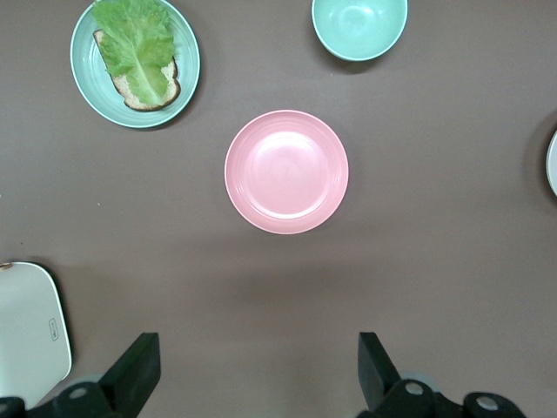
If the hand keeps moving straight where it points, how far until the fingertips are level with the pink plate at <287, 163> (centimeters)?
40.5 cm
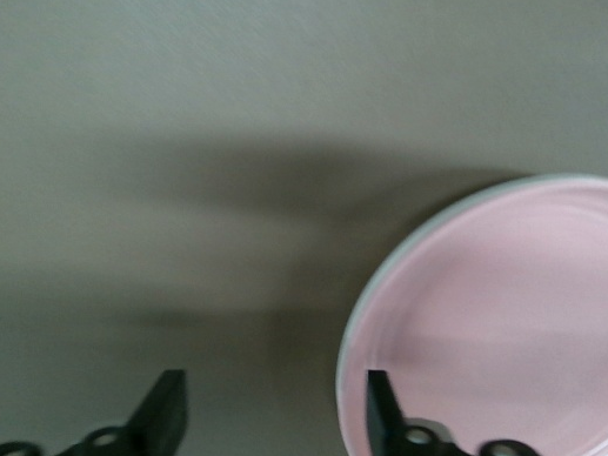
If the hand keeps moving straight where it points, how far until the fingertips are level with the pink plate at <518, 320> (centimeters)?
7.3 cm
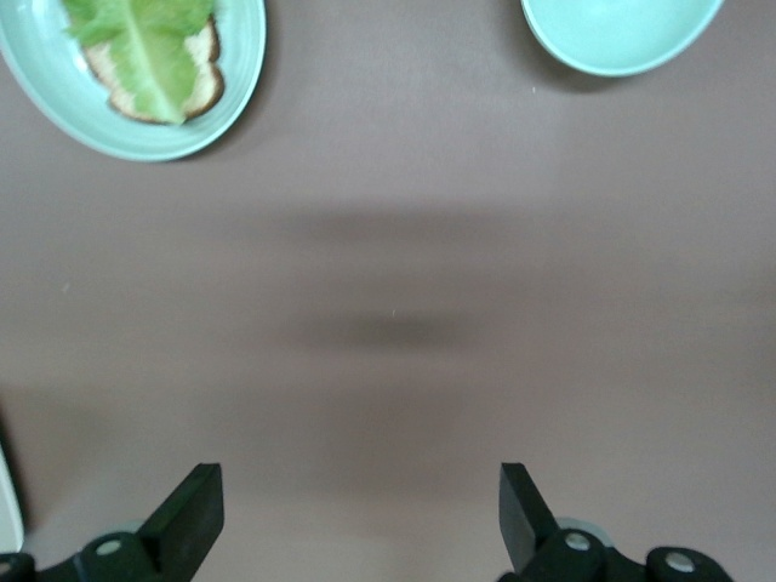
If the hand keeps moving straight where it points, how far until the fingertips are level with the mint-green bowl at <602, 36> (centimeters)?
19.6 cm
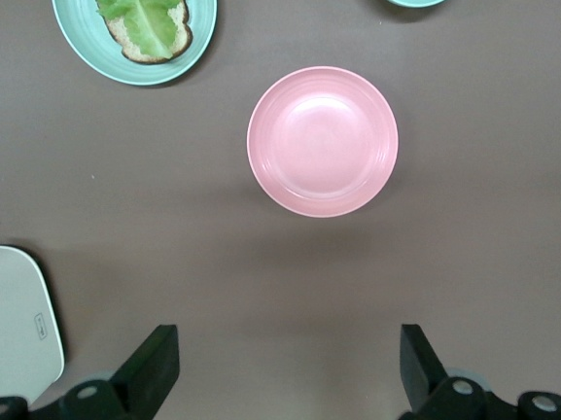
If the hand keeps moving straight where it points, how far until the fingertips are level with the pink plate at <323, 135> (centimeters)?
36.0 cm
